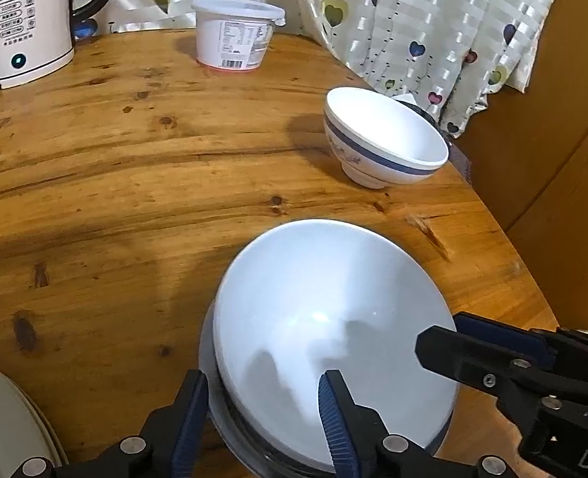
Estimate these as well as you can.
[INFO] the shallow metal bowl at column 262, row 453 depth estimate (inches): 4.0
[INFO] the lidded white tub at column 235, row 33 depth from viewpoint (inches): 13.9
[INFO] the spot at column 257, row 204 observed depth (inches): 9.8
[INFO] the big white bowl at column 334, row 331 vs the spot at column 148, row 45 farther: spot at column 148, row 45
